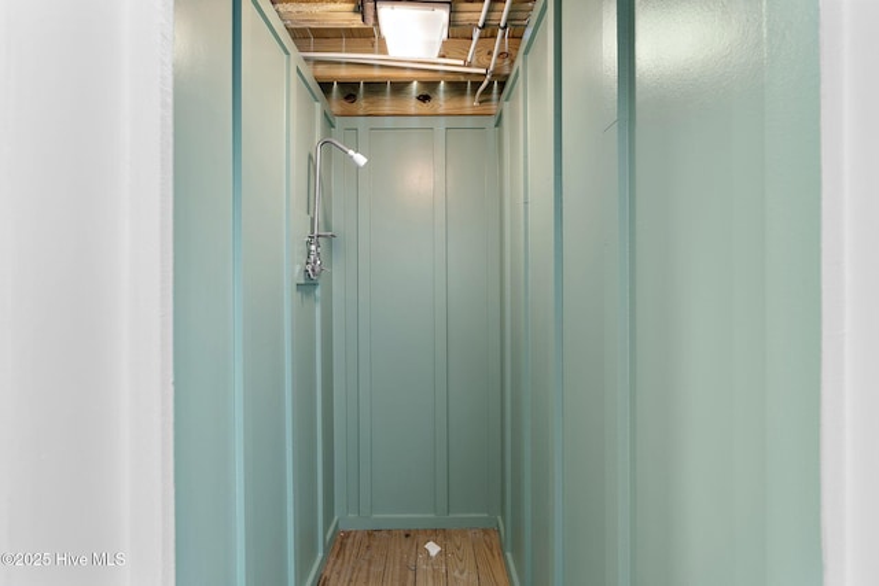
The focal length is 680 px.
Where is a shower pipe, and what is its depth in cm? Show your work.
Position in the image: (316, 233)
Endpoints: (308, 276), (338, 142)
Apparent span = √((338 − 308)² + (276 − 142)²) = 137 px
Actual span ≈ 61.2 cm
Distance = focal length × actual span ÷ apparent span = 680 × 61.2 ÷ 137 = 303.8 cm
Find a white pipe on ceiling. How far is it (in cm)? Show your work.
Position in the image: (397, 62)
Endpoints: (301, 54), (488, 70)
Apparent span = √((488 − 301)² + (70 − 54)²) = 188 px
Actual span ≈ 92.4 cm
Distance = focal length × actual span ÷ apparent span = 680 × 92.4 ÷ 188 = 334.2 cm
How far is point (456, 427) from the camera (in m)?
3.73
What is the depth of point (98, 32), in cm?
101.3
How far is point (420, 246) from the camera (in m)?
3.71
